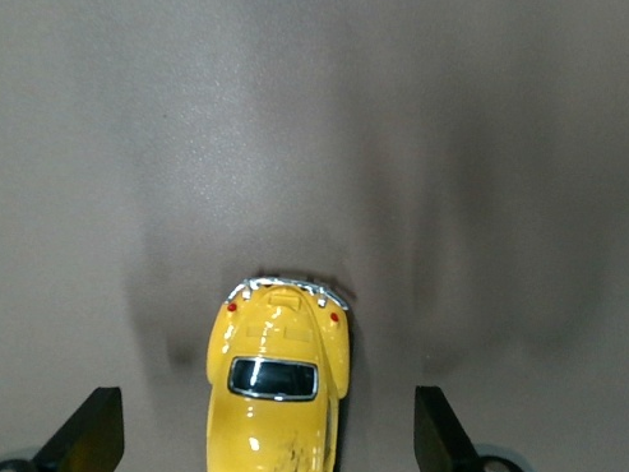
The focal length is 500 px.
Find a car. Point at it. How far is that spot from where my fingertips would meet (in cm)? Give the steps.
Where the fingertips would meet: at (270, 396), depth ≈ 16.4 cm
Car: at (276, 402), depth ≈ 14.1 cm
Forward = object depth - fingertip depth = 14.1 - 16.4 = -2.3 cm
Right of the fingertips ≈ 0.3 cm
Down from the fingertips ≈ -0.7 cm
Total distance = √(forward² + right² + down²) = √((-2.3)² + 0.3² + (-0.7)²) = 2.4 cm
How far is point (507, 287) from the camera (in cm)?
15.7
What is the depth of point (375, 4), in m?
0.146
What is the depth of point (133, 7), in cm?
15.2
